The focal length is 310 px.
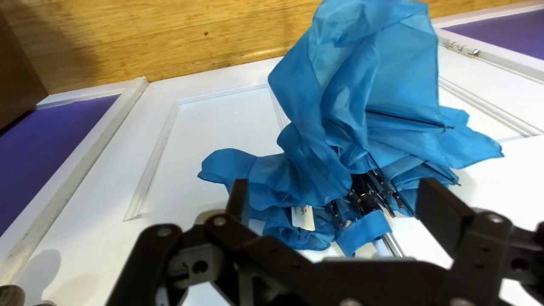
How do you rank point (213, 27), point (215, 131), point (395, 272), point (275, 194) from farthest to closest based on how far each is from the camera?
1. point (213, 27)
2. point (215, 131)
3. point (275, 194)
4. point (395, 272)

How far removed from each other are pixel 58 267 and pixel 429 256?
0.470 meters

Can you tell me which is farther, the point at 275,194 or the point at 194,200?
the point at 194,200

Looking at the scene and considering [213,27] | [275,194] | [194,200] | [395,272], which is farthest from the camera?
[213,27]

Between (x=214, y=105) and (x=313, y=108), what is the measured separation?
2.118 feet

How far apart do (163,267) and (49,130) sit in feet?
3.253

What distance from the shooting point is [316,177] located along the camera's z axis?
34.4 centimetres

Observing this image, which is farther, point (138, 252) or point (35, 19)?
point (35, 19)

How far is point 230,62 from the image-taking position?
1170 millimetres

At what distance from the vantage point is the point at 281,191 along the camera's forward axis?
0.366 metres

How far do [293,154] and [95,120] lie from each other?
72.9 centimetres

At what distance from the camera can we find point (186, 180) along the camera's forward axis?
0.576 m

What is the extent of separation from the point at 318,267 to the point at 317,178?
25.8cm

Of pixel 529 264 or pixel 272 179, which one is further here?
pixel 272 179

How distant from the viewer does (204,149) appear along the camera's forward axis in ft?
2.200

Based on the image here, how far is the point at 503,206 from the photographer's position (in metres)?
0.374

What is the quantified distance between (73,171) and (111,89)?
56.6 cm

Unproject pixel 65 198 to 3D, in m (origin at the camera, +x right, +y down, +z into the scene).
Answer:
(-0.376, 0.078, 0.561)

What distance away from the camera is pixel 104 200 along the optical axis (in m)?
0.541

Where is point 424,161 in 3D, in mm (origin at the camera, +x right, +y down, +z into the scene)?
(185, 8, 384)

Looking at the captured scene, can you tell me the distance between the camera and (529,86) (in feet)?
2.099

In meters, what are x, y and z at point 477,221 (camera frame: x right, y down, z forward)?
(0.074, 0.024, 0.114)

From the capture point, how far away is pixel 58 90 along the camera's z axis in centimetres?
113.6
